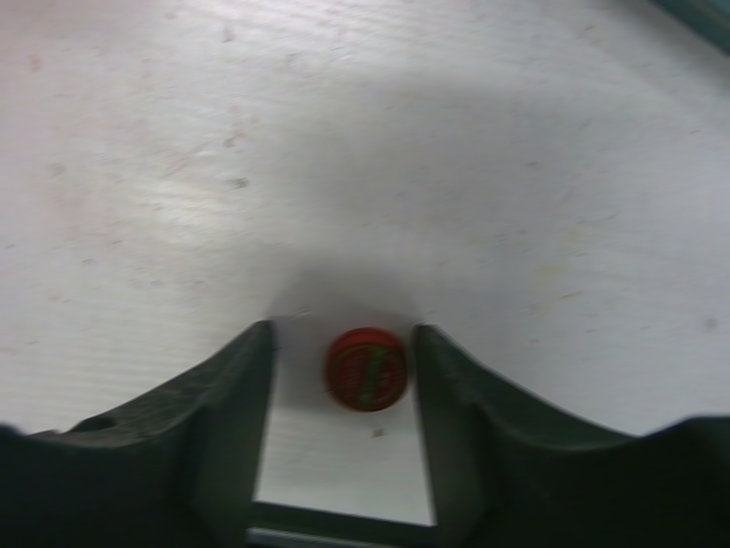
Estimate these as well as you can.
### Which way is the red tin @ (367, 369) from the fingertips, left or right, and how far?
Roughly 0.8 centimetres right for the red tin @ (367, 369).

